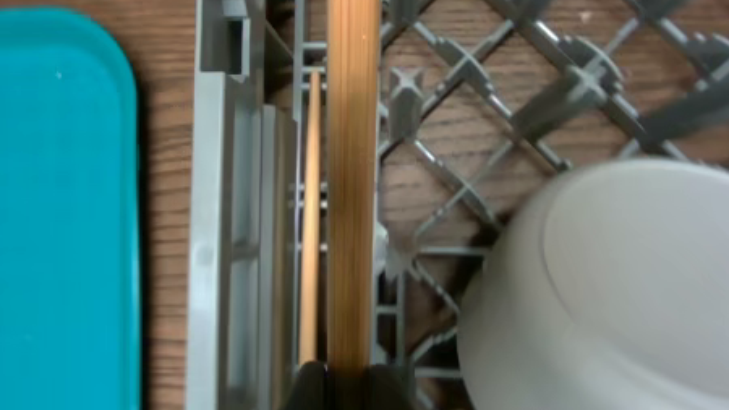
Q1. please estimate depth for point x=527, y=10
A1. Point x=527, y=10 sits 21.5 centimetres from the camera.

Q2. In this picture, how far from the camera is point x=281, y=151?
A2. The estimated depth of point x=281, y=151 from the camera is 20.7 centimetres.

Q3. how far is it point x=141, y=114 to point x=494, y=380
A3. distance from point x=141, y=114 to point x=494, y=380 is roughly 20.3 centimetres

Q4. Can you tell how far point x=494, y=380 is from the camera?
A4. The estimated depth of point x=494, y=380 from the camera is 15.2 centimetres.

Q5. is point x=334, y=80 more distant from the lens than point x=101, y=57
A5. no

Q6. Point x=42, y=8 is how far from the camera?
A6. Point x=42, y=8 sits 24.3 centimetres from the camera.

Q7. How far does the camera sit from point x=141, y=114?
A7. Along the camera's viewing axis, point x=141, y=114 is 25.5 centimetres out.

